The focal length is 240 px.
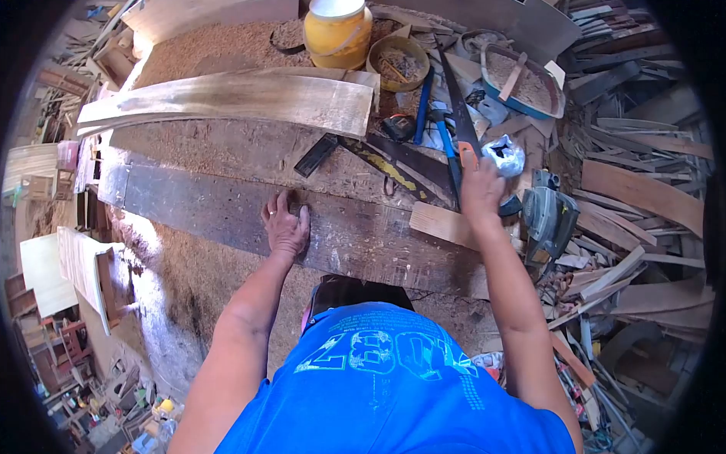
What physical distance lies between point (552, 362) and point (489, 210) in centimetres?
30.7

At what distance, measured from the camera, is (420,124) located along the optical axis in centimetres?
52.9

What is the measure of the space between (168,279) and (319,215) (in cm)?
167.7

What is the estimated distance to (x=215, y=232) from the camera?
0.555 metres

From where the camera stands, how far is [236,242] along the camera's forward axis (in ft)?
1.825

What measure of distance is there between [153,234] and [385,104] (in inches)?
73.74

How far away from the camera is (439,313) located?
1.306m

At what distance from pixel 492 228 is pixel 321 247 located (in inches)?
14.95

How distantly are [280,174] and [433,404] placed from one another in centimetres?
56.3

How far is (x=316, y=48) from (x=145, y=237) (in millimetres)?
1887

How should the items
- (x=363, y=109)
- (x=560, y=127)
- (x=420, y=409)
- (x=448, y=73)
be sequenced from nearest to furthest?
(x=420, y=409), (x=363, y=109), (x=448, y=73), (x=560, y=127)

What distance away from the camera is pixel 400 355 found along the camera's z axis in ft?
0.785

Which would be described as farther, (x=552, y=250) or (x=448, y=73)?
(x=448, y=73)

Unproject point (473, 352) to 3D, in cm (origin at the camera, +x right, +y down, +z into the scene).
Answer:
(73.8, 83.4, 128.5)

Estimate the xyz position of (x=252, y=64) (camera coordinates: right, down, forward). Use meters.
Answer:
(-0.344, -0.511, 0.546)

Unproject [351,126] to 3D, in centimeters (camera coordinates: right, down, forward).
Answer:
(-2.1, -19.0, 41.8)

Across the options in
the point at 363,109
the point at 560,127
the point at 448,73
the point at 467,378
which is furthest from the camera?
the point at 560,127

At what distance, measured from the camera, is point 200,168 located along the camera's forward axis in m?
0.553

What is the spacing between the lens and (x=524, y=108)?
1.545 ft

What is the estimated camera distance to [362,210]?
1.819 feet

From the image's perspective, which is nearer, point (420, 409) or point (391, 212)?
point (420, 409)

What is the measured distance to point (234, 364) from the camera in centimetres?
20.6

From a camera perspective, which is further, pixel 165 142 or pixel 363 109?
pixel 165 142
